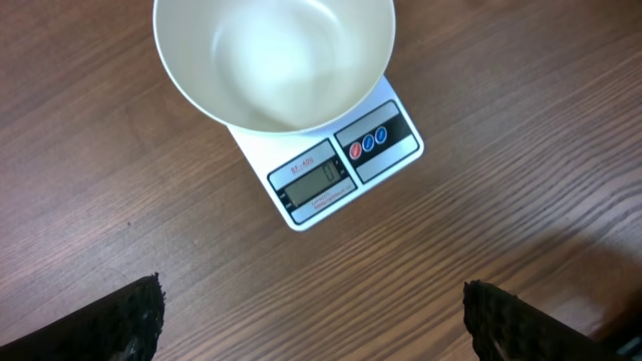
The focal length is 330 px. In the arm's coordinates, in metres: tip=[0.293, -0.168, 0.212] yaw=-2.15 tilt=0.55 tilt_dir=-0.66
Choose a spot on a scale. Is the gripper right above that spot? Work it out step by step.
Scale: pixel (402, 150)
Where the gripper would land: (309, 236)
Gap right in the image ~ 0.089 m
Gap up in the image ~ 0.083 m
Image right, in the arm's axes = (cos(yaw), sin(yaw)) = (cos(-2.15), sin(-2.15)) = (-0.547, -0.837)
Image up, in the arm's axes = (-sin(yaw), cos(yaw)) = (0.837, -0.547)
Move = gap right * image right + gap up * image up = 0.089 * (-0.547, -0.837) + 0.083 * (0.837, -0.547) = (0.021, -0.120) m
Goal = tip + move = (0.293, -0.168) + (0.021, -0.120) = (0.314, -0.288) m
Distance to move = sqrt(0.021**2 + (-0.120)**2) = 0.122 m
Lined up (within 0.02 m)? 0.122 >= 0.02, so no
